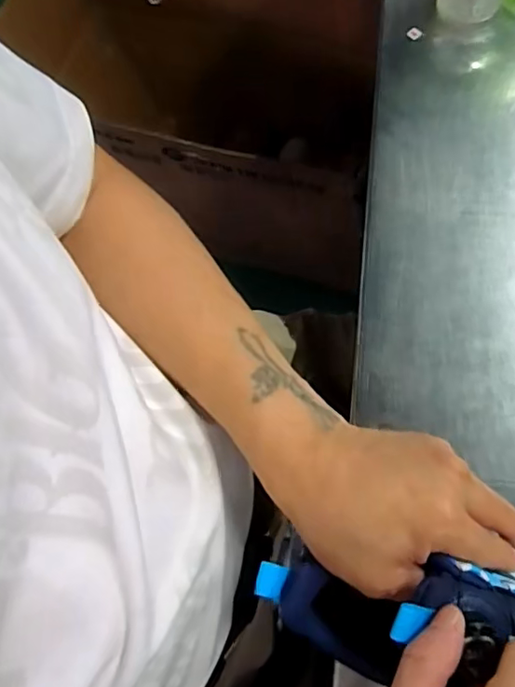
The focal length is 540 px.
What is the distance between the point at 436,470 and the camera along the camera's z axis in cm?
27.7

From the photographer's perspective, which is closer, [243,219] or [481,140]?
[481,140]

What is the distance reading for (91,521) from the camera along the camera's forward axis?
0.278m

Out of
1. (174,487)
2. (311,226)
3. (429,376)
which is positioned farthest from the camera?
(311,226)

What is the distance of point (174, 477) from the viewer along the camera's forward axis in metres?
0.322

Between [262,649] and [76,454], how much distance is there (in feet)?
0.894

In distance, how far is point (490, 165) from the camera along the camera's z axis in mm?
424

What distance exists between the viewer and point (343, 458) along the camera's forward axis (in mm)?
296

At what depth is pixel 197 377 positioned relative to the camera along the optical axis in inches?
13.20

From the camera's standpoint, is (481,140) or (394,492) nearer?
(394,492)

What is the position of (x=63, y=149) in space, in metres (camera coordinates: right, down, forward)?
(-0.105, -0.112, 0.325)

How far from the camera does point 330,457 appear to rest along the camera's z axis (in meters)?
0.298

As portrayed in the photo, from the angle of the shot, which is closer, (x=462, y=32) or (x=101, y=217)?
(x=101, y=217)

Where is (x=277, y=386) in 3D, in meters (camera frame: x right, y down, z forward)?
(0.015, 0.024, 0.319)

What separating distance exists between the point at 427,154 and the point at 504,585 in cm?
33.7

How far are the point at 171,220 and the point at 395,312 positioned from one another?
182 millimetres

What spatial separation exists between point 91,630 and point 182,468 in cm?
8.5

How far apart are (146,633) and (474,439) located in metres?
0.244

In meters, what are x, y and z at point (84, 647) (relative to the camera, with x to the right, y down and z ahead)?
(-0.074, 0.137, 0.277)

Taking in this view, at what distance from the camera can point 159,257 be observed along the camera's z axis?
1.151ft

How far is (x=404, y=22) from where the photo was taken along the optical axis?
1.562ft

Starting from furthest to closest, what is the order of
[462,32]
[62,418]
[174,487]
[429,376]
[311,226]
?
1. [311,226]
2. [462,32]
3. [429,376]
4. [174,487]
5. [62,418]

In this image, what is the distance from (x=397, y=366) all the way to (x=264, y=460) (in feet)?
0.493
